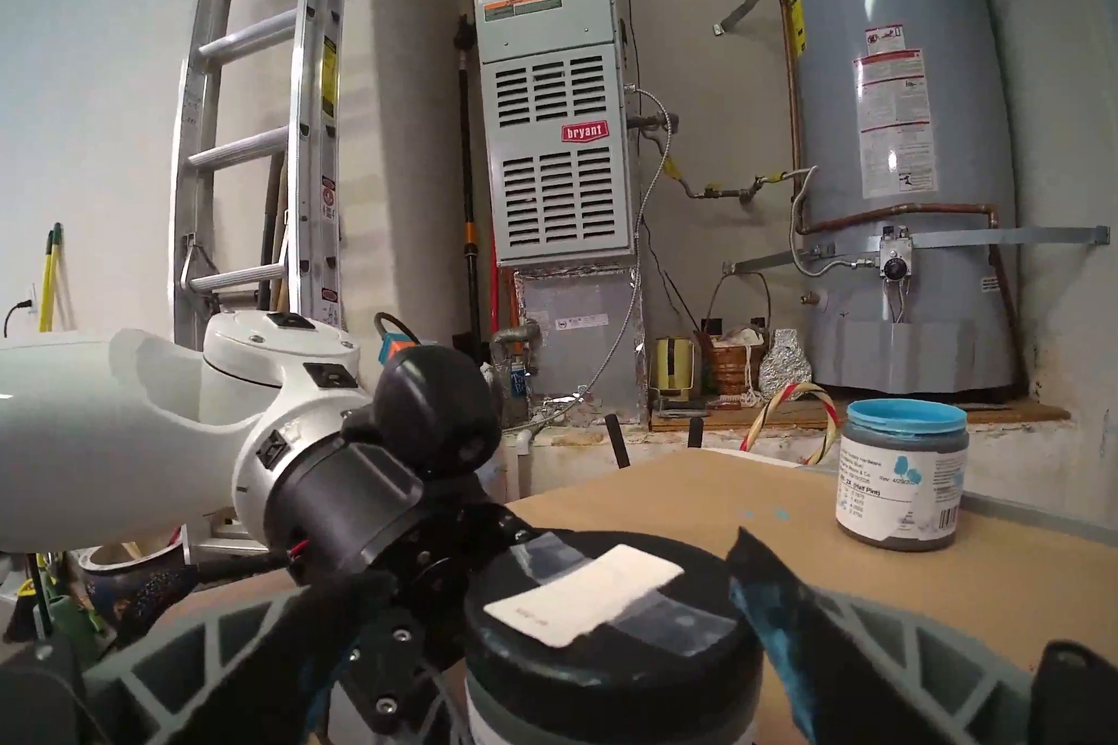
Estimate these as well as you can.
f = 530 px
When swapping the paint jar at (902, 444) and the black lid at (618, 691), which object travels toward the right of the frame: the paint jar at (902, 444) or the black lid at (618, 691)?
the black lid
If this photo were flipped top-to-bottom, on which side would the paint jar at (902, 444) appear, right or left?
right
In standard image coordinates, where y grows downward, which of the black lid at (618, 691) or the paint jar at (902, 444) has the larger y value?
the black lid
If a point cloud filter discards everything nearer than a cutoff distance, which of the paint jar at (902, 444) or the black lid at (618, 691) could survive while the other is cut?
the paint jar
